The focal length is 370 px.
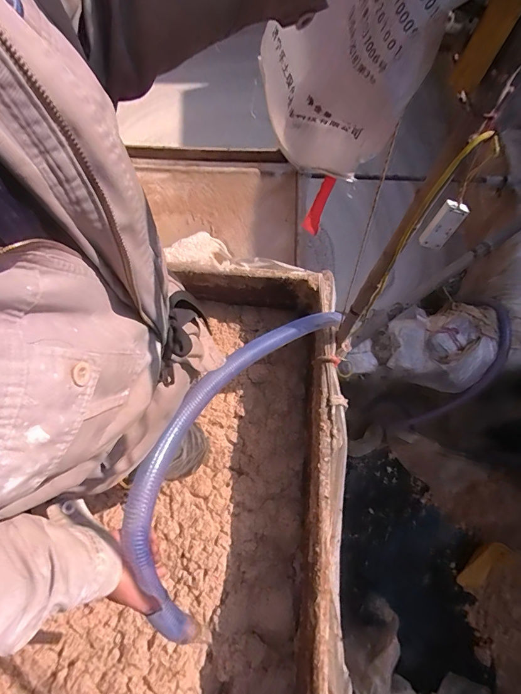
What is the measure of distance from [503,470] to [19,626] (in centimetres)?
228.4

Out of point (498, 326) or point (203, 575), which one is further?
point (498, 326)

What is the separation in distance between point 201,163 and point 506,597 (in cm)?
286.1

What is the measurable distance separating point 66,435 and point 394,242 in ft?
2.227

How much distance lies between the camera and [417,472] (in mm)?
2104

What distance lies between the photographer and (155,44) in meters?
0.341

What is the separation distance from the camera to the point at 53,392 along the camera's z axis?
8.31 inches

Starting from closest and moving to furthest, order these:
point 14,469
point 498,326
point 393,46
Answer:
point 14,469 < point 393,46 < point 498,326

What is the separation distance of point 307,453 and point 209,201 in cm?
143.9

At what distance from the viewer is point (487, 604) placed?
1.991 metres

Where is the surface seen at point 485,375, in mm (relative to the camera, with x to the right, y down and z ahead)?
(1070, 136, 1764)

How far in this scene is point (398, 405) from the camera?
2.143 meters

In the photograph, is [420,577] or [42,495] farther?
[420,577]

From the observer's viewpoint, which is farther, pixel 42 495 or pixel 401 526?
pixel 401 526

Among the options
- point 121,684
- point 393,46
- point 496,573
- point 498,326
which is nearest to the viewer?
point 393,46

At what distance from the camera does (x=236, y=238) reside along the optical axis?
6.546 feet

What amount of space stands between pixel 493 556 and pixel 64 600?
2.315 m

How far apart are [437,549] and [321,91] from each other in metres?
2.341

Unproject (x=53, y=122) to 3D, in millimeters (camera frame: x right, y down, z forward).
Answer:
(-110, -120, 198)

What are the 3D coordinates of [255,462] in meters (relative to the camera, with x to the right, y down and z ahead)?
(-0.018, 0.396, 1.269)

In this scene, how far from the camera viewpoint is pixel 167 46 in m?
0.345

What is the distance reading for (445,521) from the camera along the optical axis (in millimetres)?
2102

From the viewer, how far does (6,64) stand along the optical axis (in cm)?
17.5
